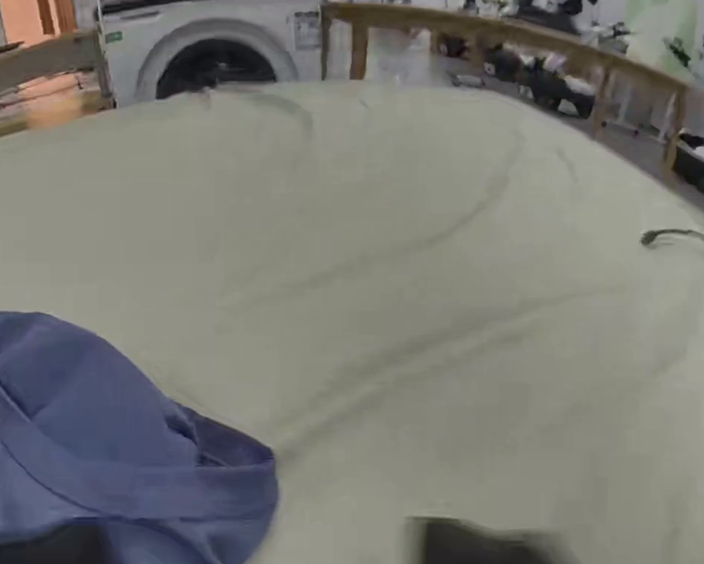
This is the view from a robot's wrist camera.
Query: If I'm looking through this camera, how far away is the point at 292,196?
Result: By my estimate, the point at 292,196 is 343mm from the camera.
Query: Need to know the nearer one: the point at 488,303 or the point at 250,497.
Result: The point at 488,303 and the point at 250,497 differ in depth, and the closer of them is the point at 250,497.
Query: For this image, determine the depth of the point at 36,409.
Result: By my estimate, the point at 36,409 is 136mm from the camera.
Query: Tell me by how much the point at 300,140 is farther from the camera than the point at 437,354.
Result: From the camera, the point at 300,140 is more distant than the point at 437,354 by 235mm.
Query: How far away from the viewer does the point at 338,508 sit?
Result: By my estimate, the point at 338,508 is 146mm from the camera.
